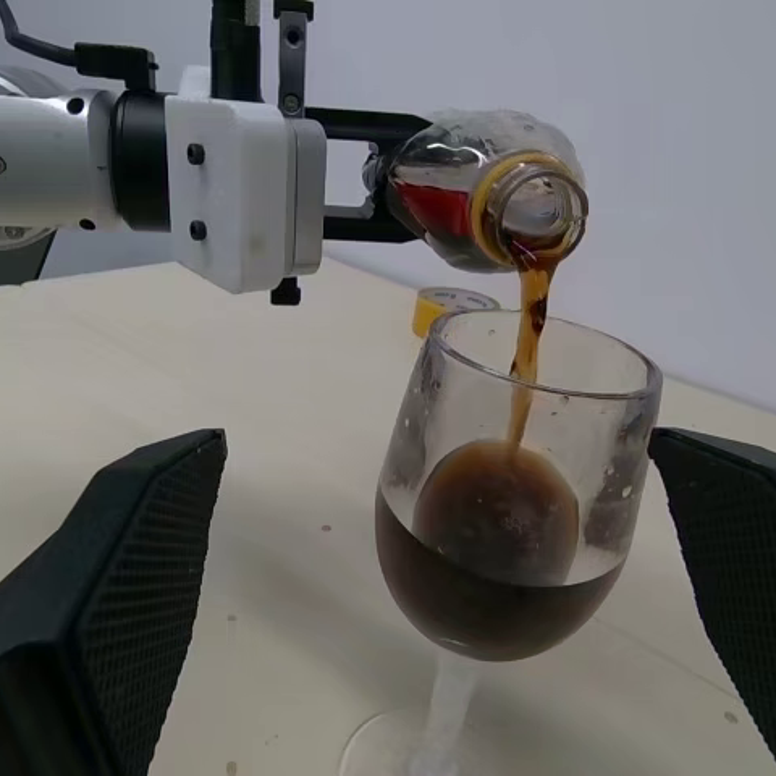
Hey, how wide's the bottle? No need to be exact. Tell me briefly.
Maybe 5 centimeters.
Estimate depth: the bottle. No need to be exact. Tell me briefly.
16 centimeters.
